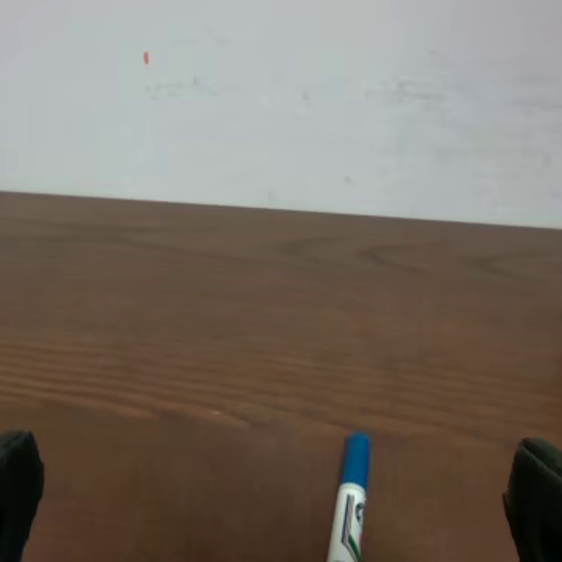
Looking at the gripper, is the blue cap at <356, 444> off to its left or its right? right
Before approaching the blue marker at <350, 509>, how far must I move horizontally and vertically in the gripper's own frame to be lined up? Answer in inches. right 1.6, down 5.8
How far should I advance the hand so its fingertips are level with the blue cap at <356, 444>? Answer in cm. 16.0
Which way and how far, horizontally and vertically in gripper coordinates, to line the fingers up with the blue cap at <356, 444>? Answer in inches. right 2.0, down 5.9
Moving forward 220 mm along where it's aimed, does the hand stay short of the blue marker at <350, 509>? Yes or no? no
